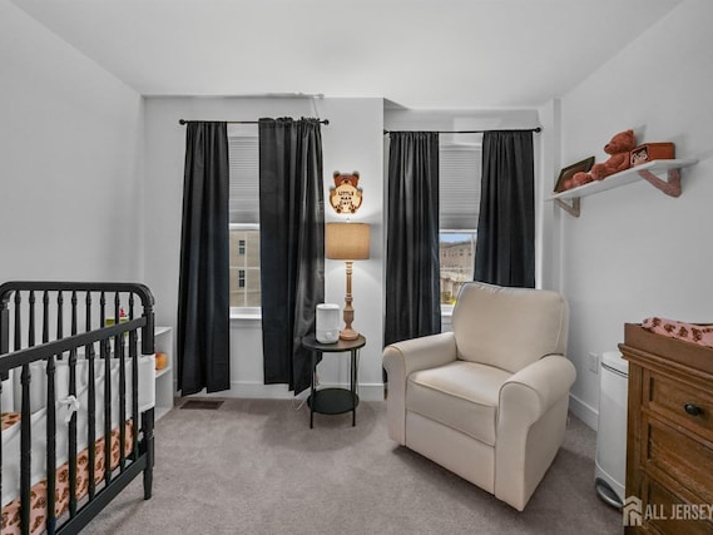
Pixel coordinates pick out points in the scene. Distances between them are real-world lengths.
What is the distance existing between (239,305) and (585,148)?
2.93 meters

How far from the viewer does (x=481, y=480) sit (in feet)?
5.46

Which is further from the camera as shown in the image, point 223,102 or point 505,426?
point 223,102

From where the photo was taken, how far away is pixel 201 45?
82.9 inches

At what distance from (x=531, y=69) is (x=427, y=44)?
0.80m

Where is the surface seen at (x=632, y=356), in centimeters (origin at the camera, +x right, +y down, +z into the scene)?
(103, 33, 132)

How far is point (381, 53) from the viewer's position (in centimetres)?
218

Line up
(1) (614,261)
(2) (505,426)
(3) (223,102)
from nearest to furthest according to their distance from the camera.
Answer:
(2) (505,426)
(1) (614,261)
(3) (223,102)

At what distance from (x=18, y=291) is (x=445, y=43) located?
8.67 ft

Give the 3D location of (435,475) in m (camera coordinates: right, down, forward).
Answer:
(0.42, 1.11, 1.88)

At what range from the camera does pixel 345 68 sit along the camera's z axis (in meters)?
2.35

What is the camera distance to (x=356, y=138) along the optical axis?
110 inches

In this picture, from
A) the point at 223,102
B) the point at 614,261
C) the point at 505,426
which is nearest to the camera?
the point at 505,426

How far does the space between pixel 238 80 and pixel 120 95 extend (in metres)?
0.88

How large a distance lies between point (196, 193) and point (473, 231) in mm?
2313

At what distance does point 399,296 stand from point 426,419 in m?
1.18

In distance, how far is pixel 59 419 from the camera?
1.22 meters

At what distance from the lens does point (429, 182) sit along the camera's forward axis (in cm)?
294

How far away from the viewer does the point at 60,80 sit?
2.07 meters

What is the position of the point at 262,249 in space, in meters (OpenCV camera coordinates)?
(-0.74, -0.14, 2.76)

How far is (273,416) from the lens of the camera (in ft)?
8.38

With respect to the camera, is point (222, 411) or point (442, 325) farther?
point (442, 325)
